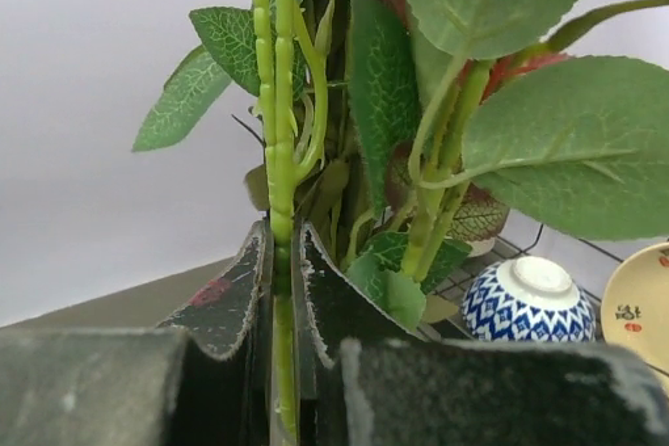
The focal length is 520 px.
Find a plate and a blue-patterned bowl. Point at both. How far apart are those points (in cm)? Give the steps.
Plate: pixel (668, 303), depth ≈ 42.3 cm
Blue-patterned bowl: pixel (524, 303), depth ≈ 43.3 cm
Gap across the image ≈ 11.7 cm
Depth gap = 43.3 - 42.3 = 1.0 cm
Total distance = sqrt(gap across the image^2 + depth gap^2) = sqrt(11.7^2 + 1.0^2) = 11.7 cm
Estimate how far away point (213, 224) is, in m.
0.61
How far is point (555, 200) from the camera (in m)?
0.10
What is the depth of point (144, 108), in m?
0.51
